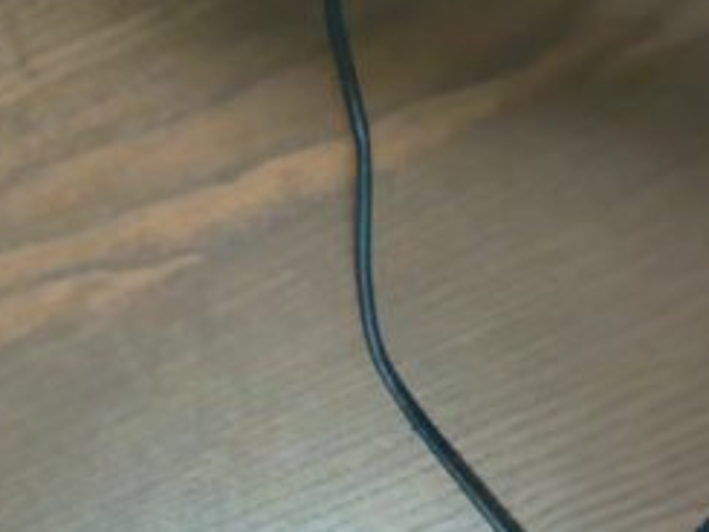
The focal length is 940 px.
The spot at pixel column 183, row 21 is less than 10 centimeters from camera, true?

no

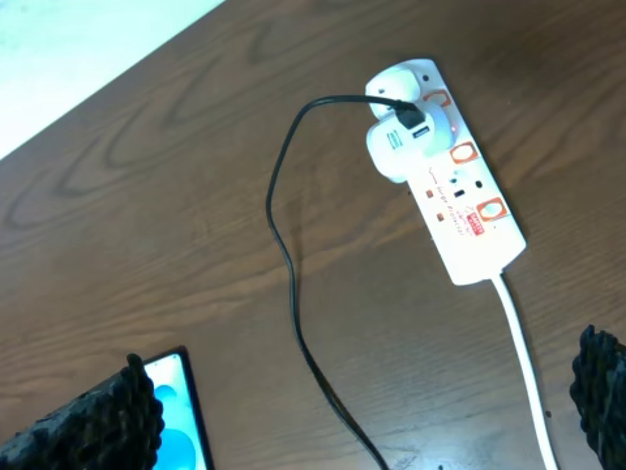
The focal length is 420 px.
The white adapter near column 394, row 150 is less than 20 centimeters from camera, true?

no

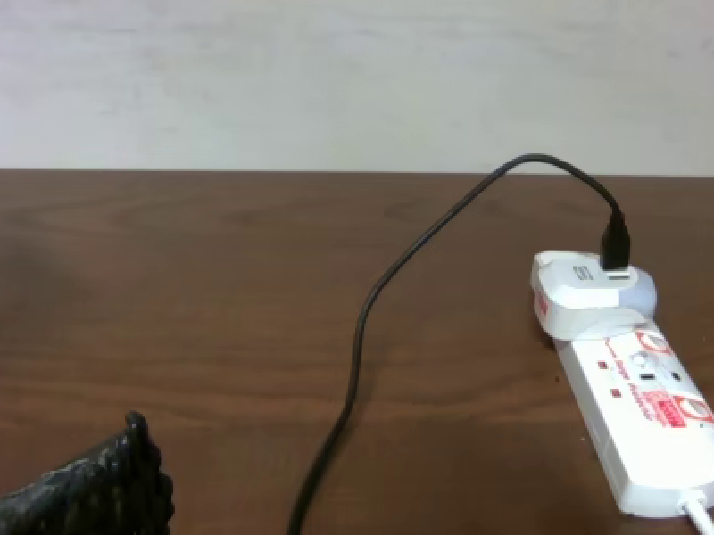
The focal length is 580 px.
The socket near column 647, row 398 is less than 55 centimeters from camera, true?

yes

